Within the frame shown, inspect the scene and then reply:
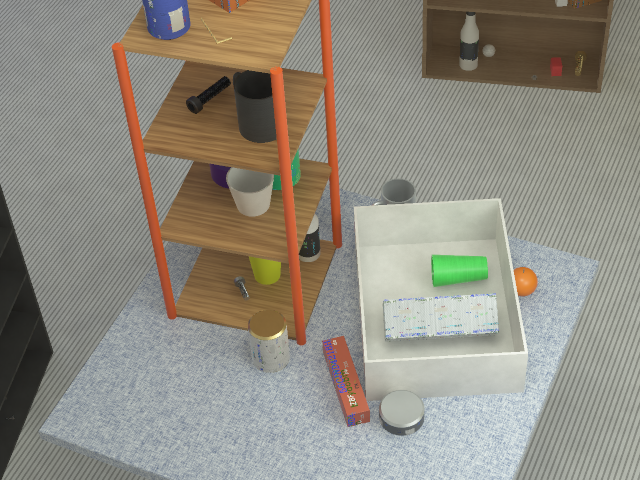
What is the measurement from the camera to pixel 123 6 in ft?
15.57

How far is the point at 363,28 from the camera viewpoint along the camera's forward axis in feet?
15.08

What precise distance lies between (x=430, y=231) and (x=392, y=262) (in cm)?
10.2

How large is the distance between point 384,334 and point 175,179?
5.467 ft

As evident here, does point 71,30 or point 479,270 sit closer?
point 479,270

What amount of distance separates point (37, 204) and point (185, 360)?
5.356 feet

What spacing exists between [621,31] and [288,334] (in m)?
2.36

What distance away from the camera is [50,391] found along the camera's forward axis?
359.9cm

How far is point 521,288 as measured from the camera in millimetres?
2646

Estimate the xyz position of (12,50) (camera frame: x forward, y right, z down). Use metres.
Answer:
(4.607, -1.067, -0.658)

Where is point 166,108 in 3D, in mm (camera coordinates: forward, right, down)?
(2416, -279, -239)

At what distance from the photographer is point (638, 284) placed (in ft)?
12.32

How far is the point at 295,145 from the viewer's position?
233.3cm

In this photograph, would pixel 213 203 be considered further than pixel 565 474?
No

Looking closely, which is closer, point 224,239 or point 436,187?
point 224,239

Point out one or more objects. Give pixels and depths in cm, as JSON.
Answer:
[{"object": "cup", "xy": [250, 190], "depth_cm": 257.4}]

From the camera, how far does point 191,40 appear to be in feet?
7.16

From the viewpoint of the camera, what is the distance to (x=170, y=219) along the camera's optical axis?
2.54 m
